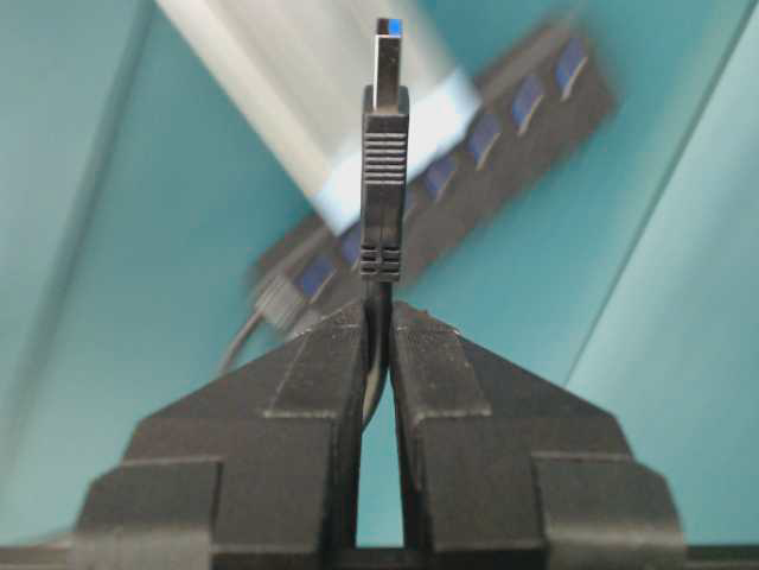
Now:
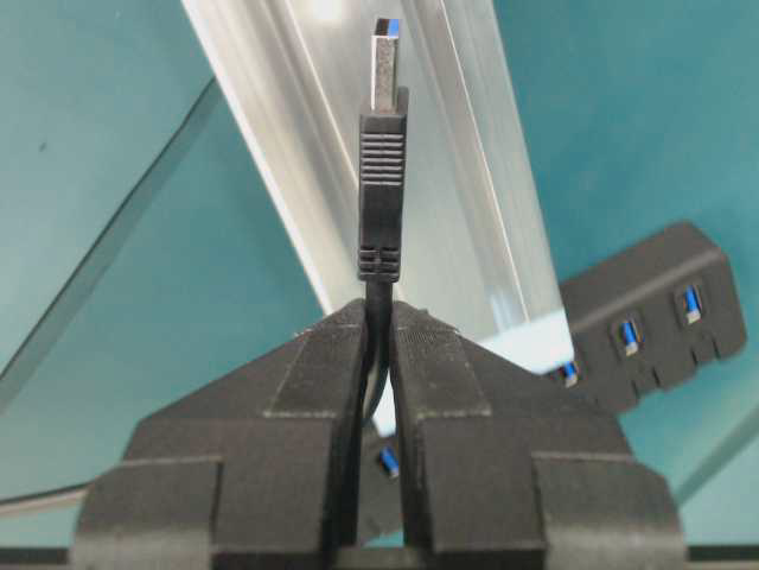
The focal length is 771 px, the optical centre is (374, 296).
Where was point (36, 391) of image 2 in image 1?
[88, 272]
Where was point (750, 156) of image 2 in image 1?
out of view
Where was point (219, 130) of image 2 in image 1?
[161, 26]
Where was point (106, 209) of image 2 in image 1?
[98, 109]
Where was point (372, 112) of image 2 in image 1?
moved
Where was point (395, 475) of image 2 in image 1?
hidden
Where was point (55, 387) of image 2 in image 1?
[101, 266]
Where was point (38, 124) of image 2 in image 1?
[35, 53]
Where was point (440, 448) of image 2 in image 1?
on the gripper
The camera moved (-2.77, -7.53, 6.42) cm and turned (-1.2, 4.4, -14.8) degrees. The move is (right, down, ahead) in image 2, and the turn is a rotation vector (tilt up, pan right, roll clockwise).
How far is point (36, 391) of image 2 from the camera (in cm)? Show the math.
Same point in image 1: (88, 272)
Lens distortion: small
With the camera's turn undone = (88, 272) rotated by (1.2, -4.4, 14.8) degrees = (37, 172)
Disparity in y = 172 - 391 = -219 px
Pixels from centre = 172 - 296 = -124 px
Depth = (focal length · move down - pixels from centre · move ahead) / disparity = (771 · (-7.53) - (-124) · 6.42) / (-219) = (-5805.63 - (-796.08)) / (-219) = -5009.55 / (-219) = 22.9 cm
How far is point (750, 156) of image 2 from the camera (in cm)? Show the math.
Same point in image 1: out of view, so can't triangulate
Estimated depth ≈ 22.9 cm
